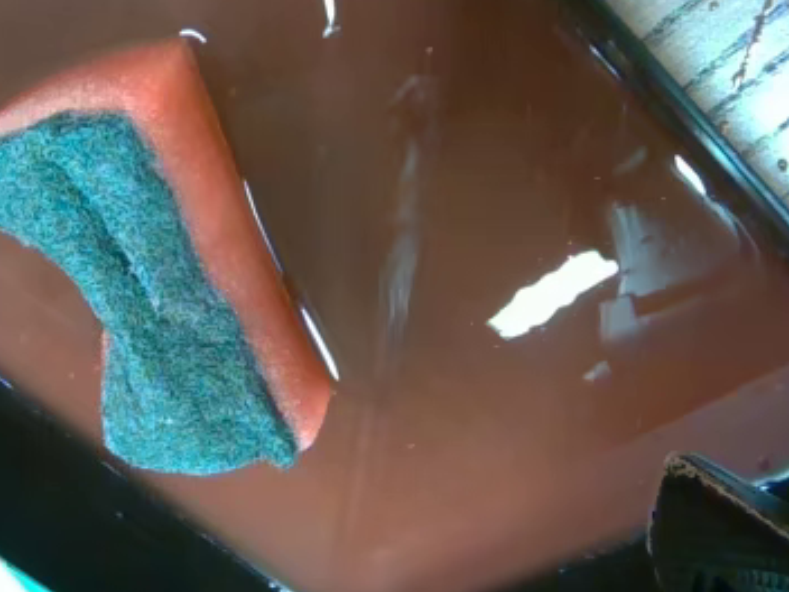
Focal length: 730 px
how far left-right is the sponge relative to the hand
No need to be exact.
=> 37mm left
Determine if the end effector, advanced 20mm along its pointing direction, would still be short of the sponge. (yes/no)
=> yes
